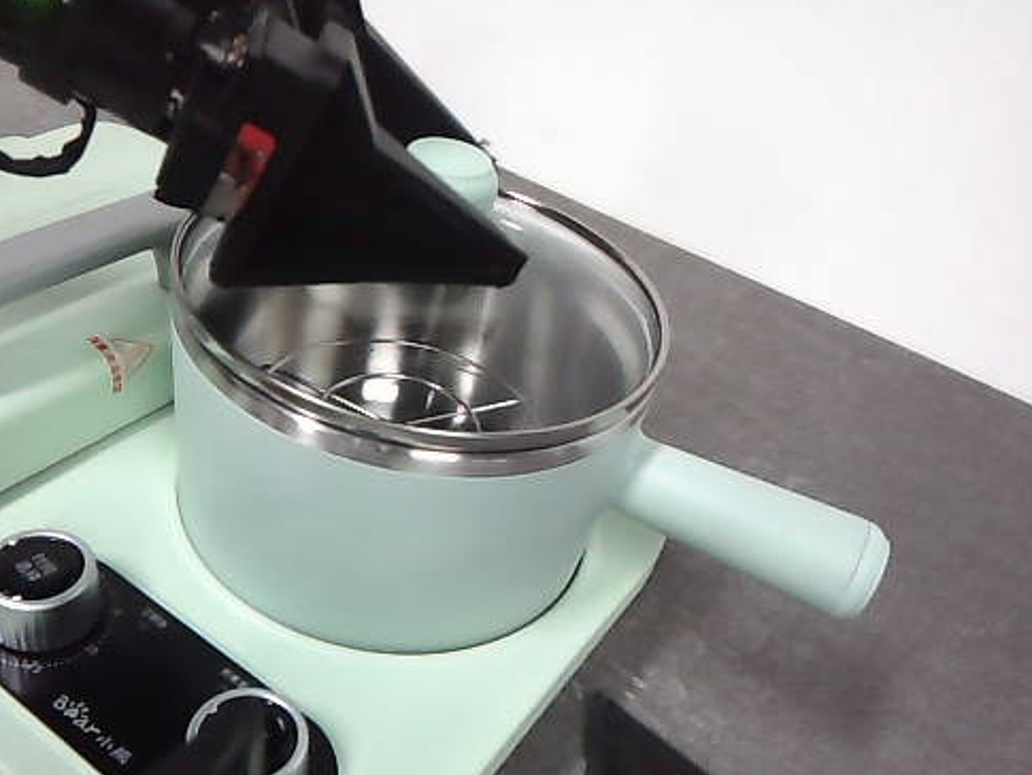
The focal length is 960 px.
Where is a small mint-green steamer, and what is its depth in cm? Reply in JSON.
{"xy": [407, 454], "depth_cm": 25.3}
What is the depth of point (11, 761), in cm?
26.1
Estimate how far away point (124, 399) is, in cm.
35.3
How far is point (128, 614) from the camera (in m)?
0.30
